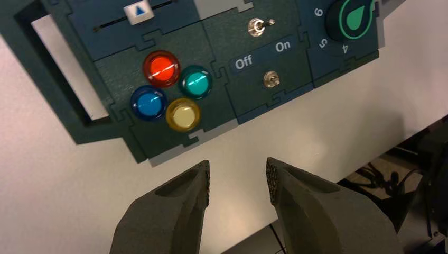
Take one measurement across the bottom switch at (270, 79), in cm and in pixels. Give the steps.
Physical span ≈ 1.8 cm
Edge pixels: (268, 71), (273, 87)
Span in the image = √((273 − 268)² + (87 − 71)²) = 17 px
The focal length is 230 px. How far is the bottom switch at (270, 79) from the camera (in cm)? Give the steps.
Depth = focal length × physical span ÷ span in the image = 230 × 1.8 ÷ 17 = 24.4 cm
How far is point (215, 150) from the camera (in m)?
0.340
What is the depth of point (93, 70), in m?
0.191
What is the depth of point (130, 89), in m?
0.204
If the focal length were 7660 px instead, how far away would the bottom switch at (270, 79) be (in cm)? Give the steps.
Depth = focal length × physical span ÷ span in the image = 7660 × 1.8 ÷ 17 = 811.1 cm
